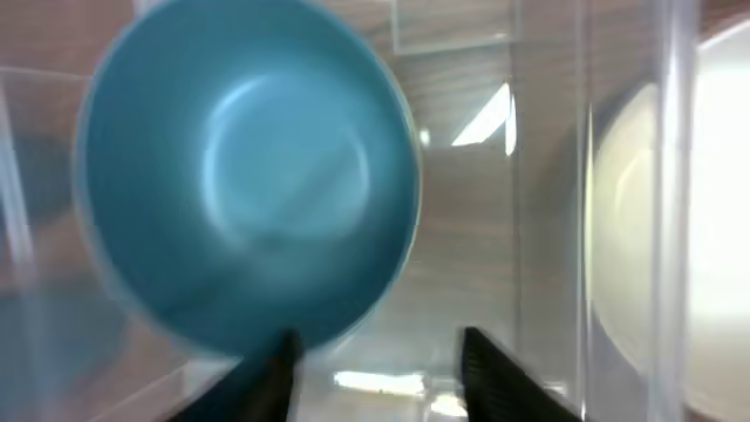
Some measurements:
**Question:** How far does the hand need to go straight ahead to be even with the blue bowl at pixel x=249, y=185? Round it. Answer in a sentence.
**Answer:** Counting only the direction the gripper points, the blue bowl at pixel x=249, y=185 is ahead of the jaw tips by 14 centimetres.

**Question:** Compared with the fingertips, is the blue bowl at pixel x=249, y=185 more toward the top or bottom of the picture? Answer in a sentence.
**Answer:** The blue bowl at pixel x=249, y=185 is closer to the top edge than the fingertips.

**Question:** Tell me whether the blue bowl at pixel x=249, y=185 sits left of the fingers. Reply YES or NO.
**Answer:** YES

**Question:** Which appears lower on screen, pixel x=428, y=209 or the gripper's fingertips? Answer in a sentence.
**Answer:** In the image, the gripper's fingertips appear lower than pixel x=428, y=209.

